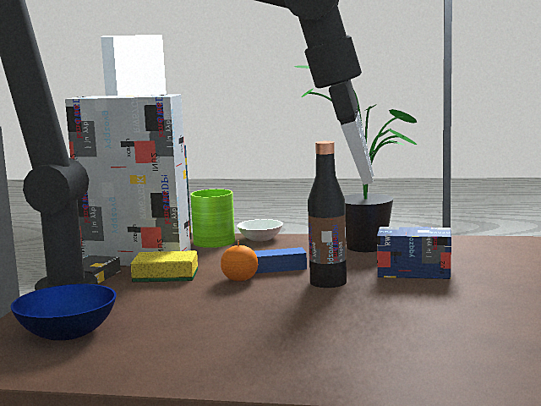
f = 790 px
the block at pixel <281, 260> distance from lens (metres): 1.36
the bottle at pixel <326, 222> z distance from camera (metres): 1.24
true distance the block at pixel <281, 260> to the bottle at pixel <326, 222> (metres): 0.15
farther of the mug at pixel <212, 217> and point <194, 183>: point <194, 183>
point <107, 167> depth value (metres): 1.40
